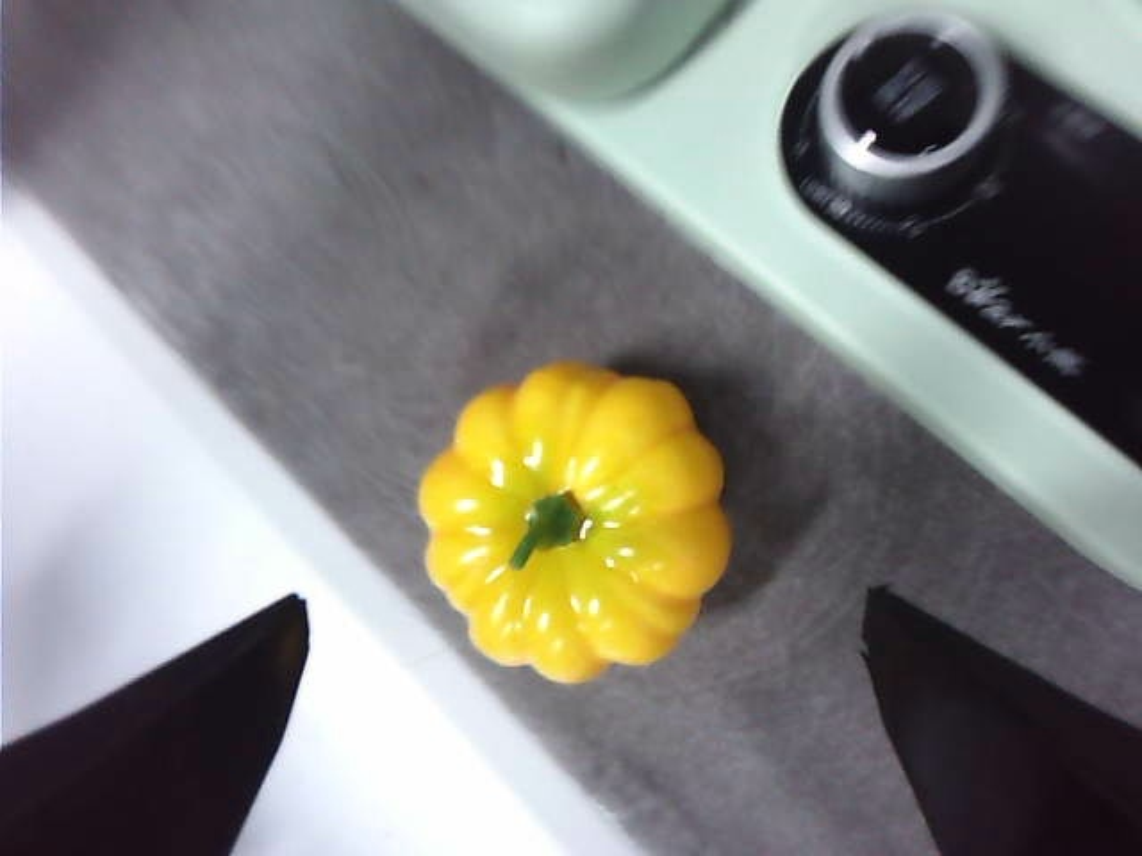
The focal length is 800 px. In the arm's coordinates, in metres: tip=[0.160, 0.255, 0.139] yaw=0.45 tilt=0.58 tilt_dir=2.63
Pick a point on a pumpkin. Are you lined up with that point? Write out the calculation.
Pumpkin: at (575, 521)
Going straight down, the gripper lands at: (693, 577)
Error right in the image ≈ -0.028 m
Error up in the image ≈ 0.013 m
Image right, in the arm's axes = (cos(yaw), sin(yaw)) = (cos(0.45), sin(0.45)) = (0.900, 0.435)
Image up, in the arm's axes = (-sin(yaw), cos(yaw)) = (-0.435, 0.900)
Move = error right × image right + error up × image up = -0.028 × (0.900, 0.435) + 0.013 × (-0.435, 0.900) = (-0.031, 0.000) m
Goal = tip + move = (0.160, 0.255) + (-0.031, 0.000) = (0.129, 0.255) m
Length of the move = √((-0.031)² + 0.000²) = 0.031 m
Lined up (within 0.02 m)? 0.031 ≥ 0.02, so no
